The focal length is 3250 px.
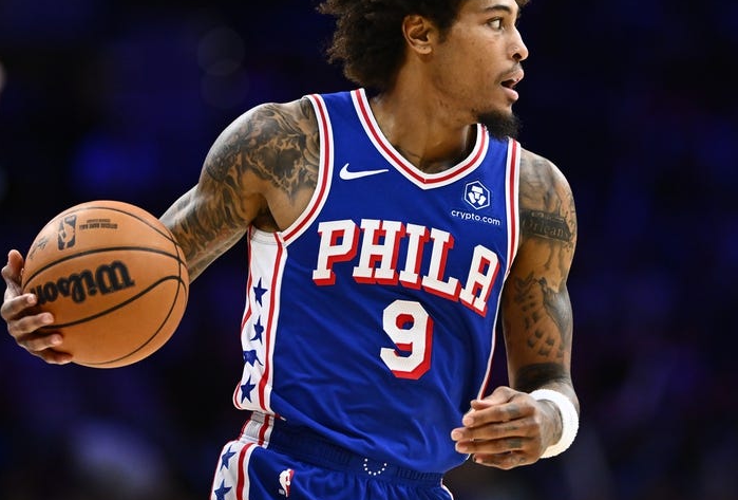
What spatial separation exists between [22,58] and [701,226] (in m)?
7.27

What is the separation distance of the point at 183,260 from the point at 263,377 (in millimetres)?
456

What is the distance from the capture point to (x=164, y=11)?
33.9m

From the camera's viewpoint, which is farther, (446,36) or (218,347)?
(218,347)

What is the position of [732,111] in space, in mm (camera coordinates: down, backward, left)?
(-1368, -32126, -3591)

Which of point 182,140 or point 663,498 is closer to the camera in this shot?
point 663,498

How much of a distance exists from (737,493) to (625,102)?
8.41 meters

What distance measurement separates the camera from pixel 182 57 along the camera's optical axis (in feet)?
109

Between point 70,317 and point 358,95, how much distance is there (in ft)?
4.80

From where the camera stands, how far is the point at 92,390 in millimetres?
26303

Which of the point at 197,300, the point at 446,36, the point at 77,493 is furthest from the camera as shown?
the point at 197,300

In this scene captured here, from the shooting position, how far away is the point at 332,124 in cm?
969

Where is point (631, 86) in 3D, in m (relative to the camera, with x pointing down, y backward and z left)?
(-1.64, -32.58, -2.64)

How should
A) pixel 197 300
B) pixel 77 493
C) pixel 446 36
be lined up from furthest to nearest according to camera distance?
pixel 197 300 > pixel 77 493 > pixel 446 36

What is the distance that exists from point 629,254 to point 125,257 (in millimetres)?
20457

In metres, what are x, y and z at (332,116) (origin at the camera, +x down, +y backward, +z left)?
(-0.40, -9.75, 0.11)

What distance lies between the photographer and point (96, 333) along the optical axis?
8.99 meters

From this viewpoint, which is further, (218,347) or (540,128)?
(540,128)

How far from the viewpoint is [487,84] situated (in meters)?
9.76

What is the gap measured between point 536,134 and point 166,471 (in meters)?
7.80

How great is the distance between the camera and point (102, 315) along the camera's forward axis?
8961 millimetres

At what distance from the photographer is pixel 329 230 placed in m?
9.28

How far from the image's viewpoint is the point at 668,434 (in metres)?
26.0
